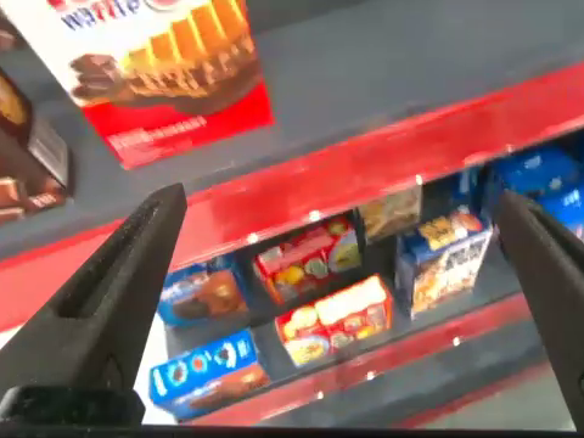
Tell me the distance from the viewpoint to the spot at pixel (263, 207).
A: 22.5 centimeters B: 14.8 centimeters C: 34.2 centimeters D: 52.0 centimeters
A
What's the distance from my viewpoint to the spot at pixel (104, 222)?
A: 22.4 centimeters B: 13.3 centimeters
A
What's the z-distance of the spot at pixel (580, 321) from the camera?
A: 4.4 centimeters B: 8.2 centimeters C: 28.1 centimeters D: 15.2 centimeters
B
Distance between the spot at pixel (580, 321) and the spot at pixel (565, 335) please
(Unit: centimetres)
0.7 centimeters
